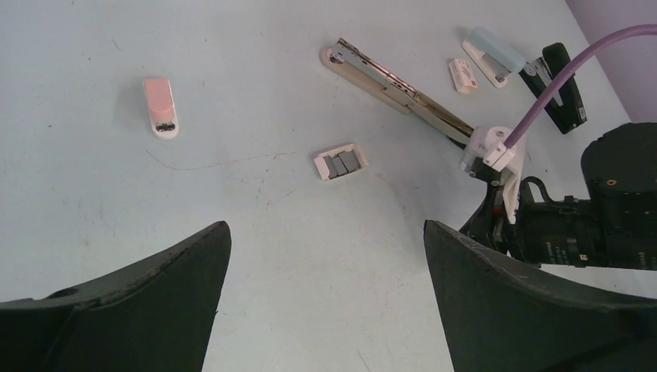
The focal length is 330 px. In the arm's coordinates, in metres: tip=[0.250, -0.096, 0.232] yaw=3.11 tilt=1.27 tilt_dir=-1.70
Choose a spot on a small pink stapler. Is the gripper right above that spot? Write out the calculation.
Small pink stapler: at (163, 115)
Going straight down, the gripper lands at: (264, 280)
Offset right in the image ≈ -0.118 m
Offset up in the image ≈ 0.156 m
Image right, in the arm's axes = (cos(yaw), sin(yaw)) = (cos(3.11), sin(3.11)) = (-1.000, 0.032)
Image up, in the arm's axes = (-sin(yaw), cos(yaw)) = (-0.032, -1.000)
Move = offset right × image right + offset up × image up = -0.118 × (-1.000, 0.032) + 0.156 × (-0.032, -1.000) = (0.113, -0.160) m
New position = tip + move = (0.250, -0.096) + (0.113, -0.160) = (0.363, -0.256) m
Distance to move = √(0.113² + (-0.160)²) = 0.196 m
Lined up (within 0.02 m)? 0.196 ≥ 0.02, so no
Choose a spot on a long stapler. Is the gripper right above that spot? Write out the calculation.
Long stapler: at (343, 58)
Going straight down, the gripper lands at: (264, 280)
Offset right in the image ≈ 0.087 m
Offset up in the image ≈ 0.299 m
Image right, in the arm's axes = (cos(yaw), sin(yaw)) = (cos(3.11), sin(3.11)) = (-1.000, 0.032)
Image up, in the arm's axes = (-sin(yaw), cos(yaw)) = (-0.032, -1.000)
Move = offset right × image right + offset up × image up = 0.087 × (-1.000, 0.032) + 0.299 × (-0.032, -1.000) = (-0.097, -0.296) m
New position = tip + move = (0.250, -0.096) + (-0.097, -0.296) = (0.153, -0.392) m
Distance to move = √((-0.097)² + (-0.296)²) = 0.311 m
Lined up (within 0.02 m)? 0.311 ≥ 0.02, so no
